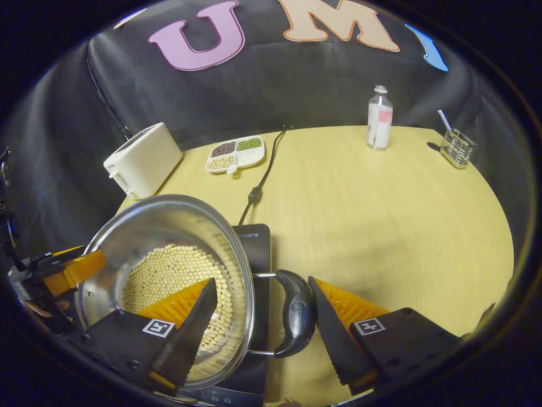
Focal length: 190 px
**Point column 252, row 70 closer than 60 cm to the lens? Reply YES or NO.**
YES

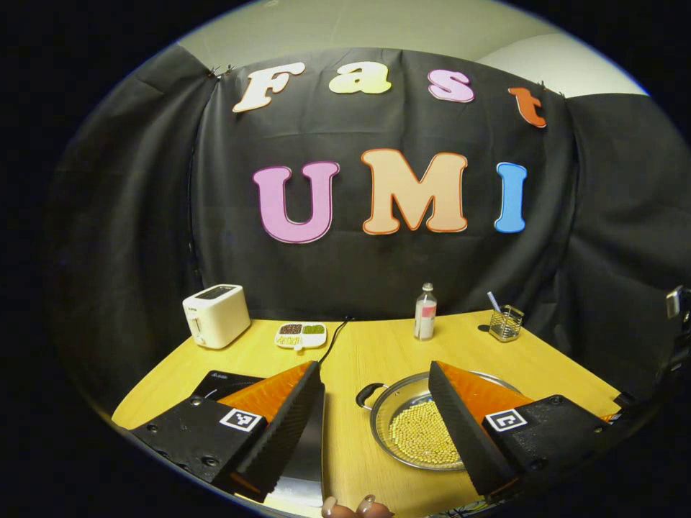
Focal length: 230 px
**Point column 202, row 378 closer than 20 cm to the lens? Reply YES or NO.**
NO

